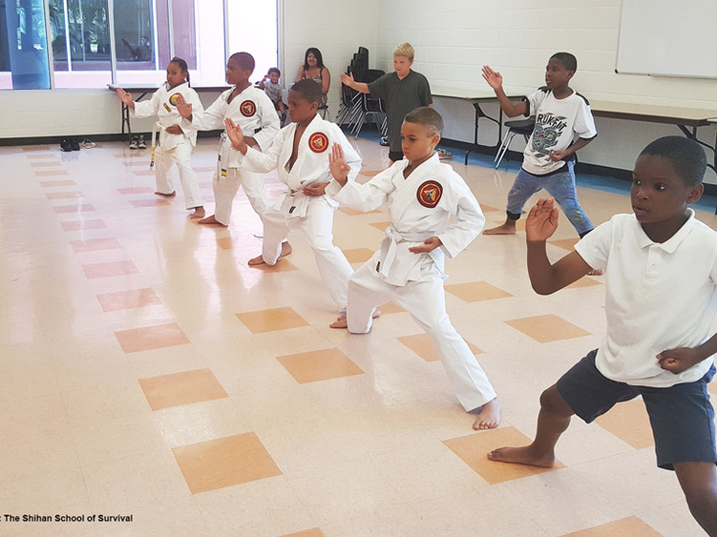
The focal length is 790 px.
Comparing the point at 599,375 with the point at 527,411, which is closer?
the point at 599,375

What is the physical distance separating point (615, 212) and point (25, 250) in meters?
4.40

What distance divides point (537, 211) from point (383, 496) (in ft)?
3.11

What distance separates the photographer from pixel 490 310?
3959mm

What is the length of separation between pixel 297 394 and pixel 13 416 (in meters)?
0.98

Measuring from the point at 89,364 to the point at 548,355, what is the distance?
1.91 metres

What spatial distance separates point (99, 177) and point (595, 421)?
5.87m

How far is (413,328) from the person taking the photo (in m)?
3.70

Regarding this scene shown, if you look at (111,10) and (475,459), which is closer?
(475,459)

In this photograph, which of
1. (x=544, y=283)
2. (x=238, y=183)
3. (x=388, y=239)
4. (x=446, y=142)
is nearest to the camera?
(x=544, y=283)

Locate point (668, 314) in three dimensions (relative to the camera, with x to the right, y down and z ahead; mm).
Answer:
(734, 109, 1835)

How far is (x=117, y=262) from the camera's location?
184 inches

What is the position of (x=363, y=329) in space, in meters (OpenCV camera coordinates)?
(0.02, 0.28, 3.55)

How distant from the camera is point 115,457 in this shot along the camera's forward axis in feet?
8.18

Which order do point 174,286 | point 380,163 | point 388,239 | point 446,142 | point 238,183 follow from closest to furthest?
point 388,239 < point 174,286 < point 238,183 < point 380,163 < point 446,142

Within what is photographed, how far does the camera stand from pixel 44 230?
17.8 ft

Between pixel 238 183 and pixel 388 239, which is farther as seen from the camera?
pixel 238 183

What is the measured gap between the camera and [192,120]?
5598mm

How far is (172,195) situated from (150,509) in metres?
4.72

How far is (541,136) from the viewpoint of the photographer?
4962mm

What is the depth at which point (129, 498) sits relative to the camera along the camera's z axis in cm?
227

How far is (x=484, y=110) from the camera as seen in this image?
956cm

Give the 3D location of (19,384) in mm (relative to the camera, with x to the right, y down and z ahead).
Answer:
(-1275, 439, 3016)
